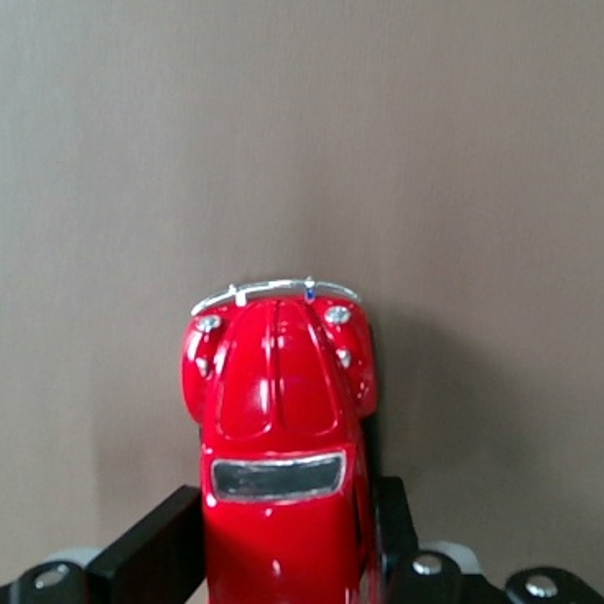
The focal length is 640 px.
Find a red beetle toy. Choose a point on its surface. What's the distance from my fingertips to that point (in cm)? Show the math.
Where the fingertips would meet: pixel (284, 510), depth ≈ 16.4 cm
Red beetle toy: pixel (280, 385), depth ≈ 13.8 cm
Forward = object depth - fingertip depth = 13.8 - 16.4 = -2.6 cm
Right of the fingertips ≈ 0.1 cm
Down from the fingertips ≈ -3.7 cm
Straight-line distance = √(forward² + right² + down²) = √((-2.6)² + 0.1² + (-3.7)²) = 4.5 cm
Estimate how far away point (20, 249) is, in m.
0.16
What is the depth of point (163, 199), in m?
0.16
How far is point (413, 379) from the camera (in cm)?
16.1
